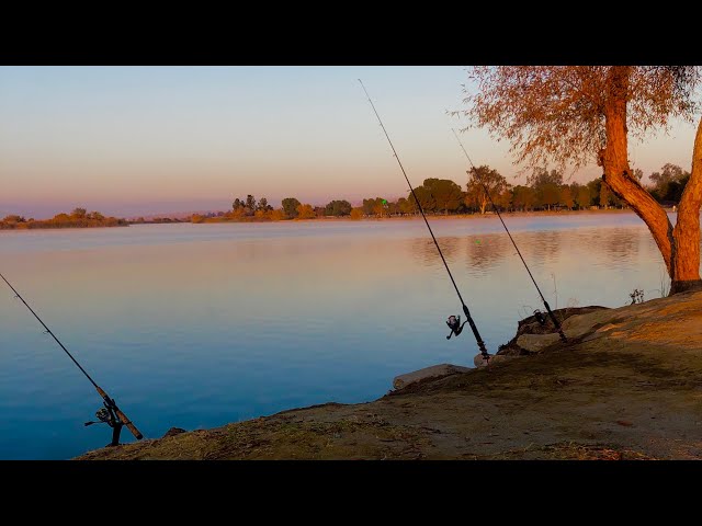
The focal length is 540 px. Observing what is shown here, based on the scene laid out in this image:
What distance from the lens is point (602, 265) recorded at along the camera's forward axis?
39.0 metres

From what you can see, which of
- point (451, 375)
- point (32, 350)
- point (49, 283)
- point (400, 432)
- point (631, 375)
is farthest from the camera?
point (49, 283)

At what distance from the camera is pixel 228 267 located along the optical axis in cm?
4756

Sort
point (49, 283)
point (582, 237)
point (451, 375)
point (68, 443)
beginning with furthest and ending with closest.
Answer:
point (582, 237) → point (49, 283) → point (68, 443) → point (451, 375)

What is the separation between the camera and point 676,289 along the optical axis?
14.5 meters

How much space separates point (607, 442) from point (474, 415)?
5.84 ft

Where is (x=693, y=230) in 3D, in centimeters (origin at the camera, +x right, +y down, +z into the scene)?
(898, -85, 1416)

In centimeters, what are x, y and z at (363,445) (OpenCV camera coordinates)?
(13, 188, 557)

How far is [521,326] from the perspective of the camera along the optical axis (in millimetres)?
18172

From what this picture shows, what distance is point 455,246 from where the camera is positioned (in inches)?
2520

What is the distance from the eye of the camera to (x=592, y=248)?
174ft

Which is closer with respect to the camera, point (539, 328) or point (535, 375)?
point (535, 375)

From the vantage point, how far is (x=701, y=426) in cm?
564

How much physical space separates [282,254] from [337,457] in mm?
54372

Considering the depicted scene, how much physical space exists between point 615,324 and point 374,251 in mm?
49075

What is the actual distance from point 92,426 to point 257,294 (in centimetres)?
1892

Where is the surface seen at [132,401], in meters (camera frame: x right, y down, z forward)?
(-6.68, 4.24, 16.52)

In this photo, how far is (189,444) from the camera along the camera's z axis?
6.00m

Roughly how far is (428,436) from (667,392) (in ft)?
11.4

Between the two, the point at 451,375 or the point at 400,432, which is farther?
the point at 451,375

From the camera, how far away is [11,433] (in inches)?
555

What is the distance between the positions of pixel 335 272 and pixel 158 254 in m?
29.5

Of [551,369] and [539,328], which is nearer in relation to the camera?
[551,369]
